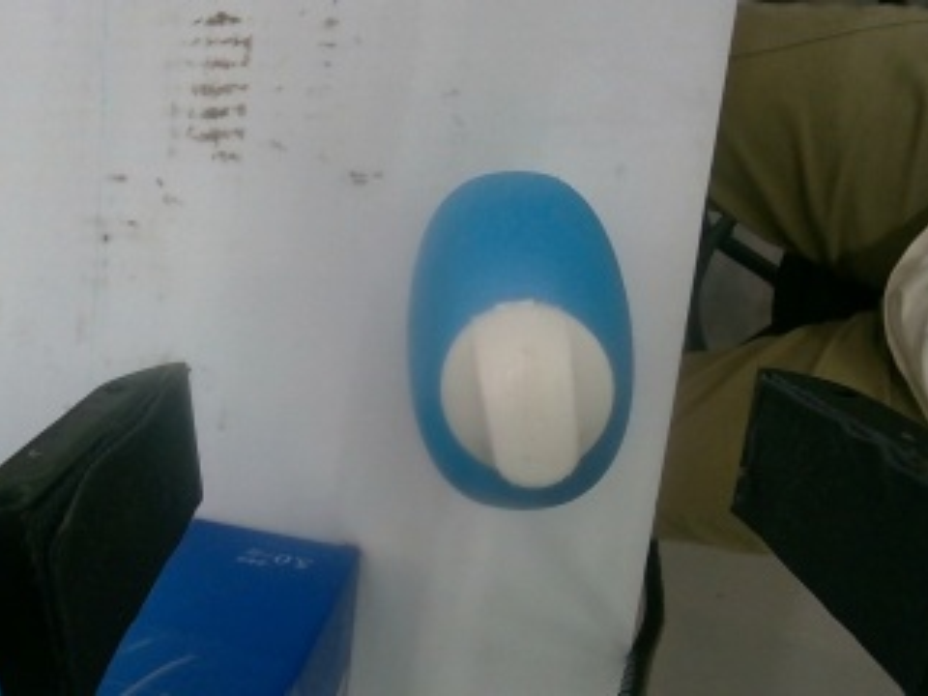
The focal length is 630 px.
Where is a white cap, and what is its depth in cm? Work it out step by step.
Pixel: (529, 390)
Edge pixels: (456, 343), (596, 436)
Size in pixels = √((596 - 456)² + (436 - 343)²) = 168 px
True size ≈ 3.2 cm
Distance from the camera = focal length · true size / size in pixels = 630 · 3.2 / 168 = 12.0 cm
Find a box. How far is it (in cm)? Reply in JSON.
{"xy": [239, 630], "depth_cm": 24.1}
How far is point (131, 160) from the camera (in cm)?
32.3
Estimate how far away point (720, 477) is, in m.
0.42
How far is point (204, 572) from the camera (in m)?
0.28
